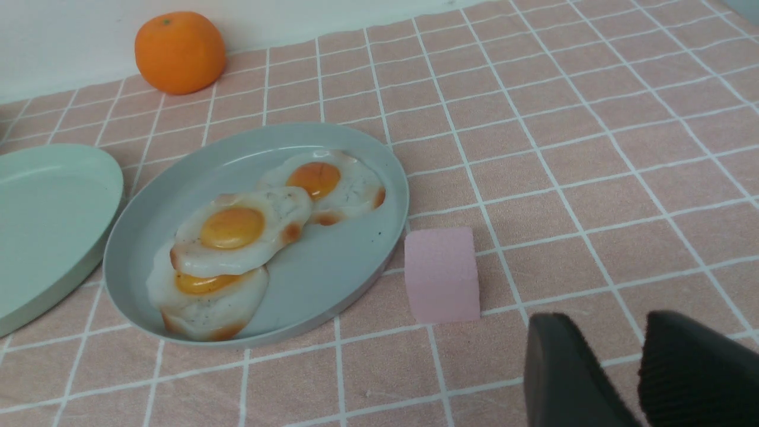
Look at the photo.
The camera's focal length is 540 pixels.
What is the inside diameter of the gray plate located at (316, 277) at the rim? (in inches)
about 6.8 inches
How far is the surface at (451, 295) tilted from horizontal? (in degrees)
about 90 deg
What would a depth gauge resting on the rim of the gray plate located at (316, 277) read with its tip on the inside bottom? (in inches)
about 0.6 inches
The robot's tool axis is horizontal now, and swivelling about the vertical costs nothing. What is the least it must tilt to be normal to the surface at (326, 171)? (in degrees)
about 84 deg
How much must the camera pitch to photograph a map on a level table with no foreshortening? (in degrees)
about 47 deg
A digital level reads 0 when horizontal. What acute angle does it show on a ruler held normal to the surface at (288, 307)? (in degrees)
about 89 deg
